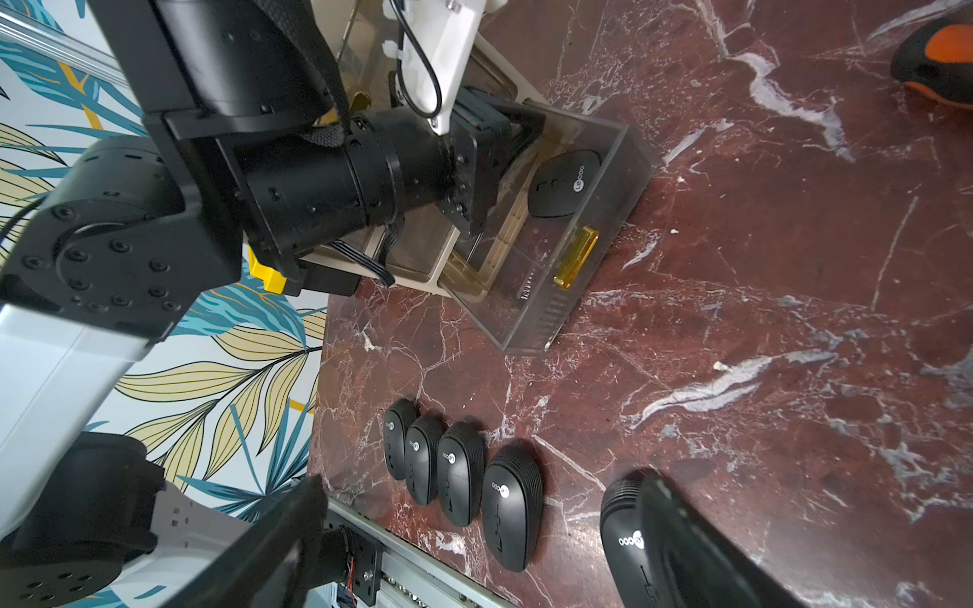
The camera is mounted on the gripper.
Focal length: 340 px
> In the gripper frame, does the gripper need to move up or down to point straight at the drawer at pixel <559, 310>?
down
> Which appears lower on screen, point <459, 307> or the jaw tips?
The jaw tips.
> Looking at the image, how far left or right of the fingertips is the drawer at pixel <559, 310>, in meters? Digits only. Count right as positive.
0.072
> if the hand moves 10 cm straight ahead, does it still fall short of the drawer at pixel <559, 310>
Yep.
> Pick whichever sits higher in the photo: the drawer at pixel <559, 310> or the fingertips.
The drawer at pixel <559, 310>.
